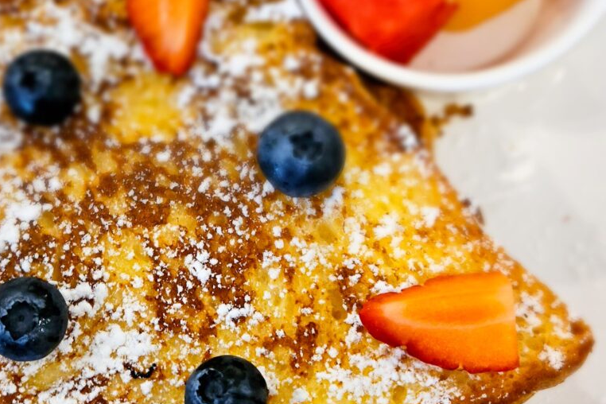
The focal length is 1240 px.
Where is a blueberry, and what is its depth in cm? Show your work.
Position in the image: (301, 153)
Endpoints: (258, 138), (342, 168)
Size in pixels = √((342 − 258)² + (168 − 138)²) = 89 px
Real size ≈ 1.7 cm
Distance from the camera = focal length × real size ÷ size in pixels = 1240 × 1.7 ÷ 89 = 23.7 cm
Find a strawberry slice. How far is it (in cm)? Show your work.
Position in the image: (449, 321)
Endpoints: (360, 315), (514, 326)
Size in pixels = √((514 − 360)² + (326 − 315)²) = 154 px
Real size ≈ 2.8 cm
Distance from the camera = focal length × real size ÷ size in pixels = 1240 × 2.8 ÷ 154 = 22.5 cm
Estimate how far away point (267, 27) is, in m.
0.26
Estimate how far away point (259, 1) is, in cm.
25.9
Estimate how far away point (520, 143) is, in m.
0.27
